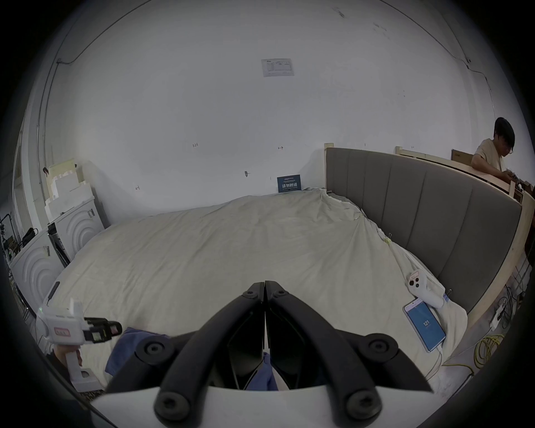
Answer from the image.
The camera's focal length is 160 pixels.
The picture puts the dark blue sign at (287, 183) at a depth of 1.183 meters.
